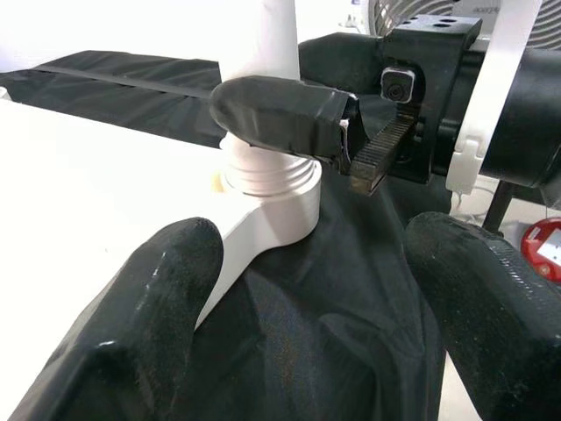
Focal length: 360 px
### Work out how far point <477, 314> is from the camera's viewpoint. Measure in centimetres. Tell me briefly.
It's roughly 6.8cm from the lens.

### Determine whether point <319, 233> is located at a distance greater than 10cm from the camera. Yes or no?
Yes

### Find the distance between point <410, 243> and the camera. Measure in centimetres. Tell me briefly.
It's 9.8cm away.

### Report the point-to-point distance between point <477, 314> and point <319, 233>. Measure in centimetres. Tell me briefly.
Around 13.6cm, point to point.

### Next, the distance between point <416, 200> and point <307, 375>. Measure in centimetres. Tell me briefly.
Estimated: 13.1cm.

### I need to know: is point <307, 375> over 20cm from the camera? Yes or no?
No

### Checking: how far is point <416, 200> from my camera right now in centimetres? Tell me briefly.
It's about 22.0cm away.

### what depth is point <227, 301> at
Measure in centimetres. Tell me briefly.
Roughly 16.9cm.

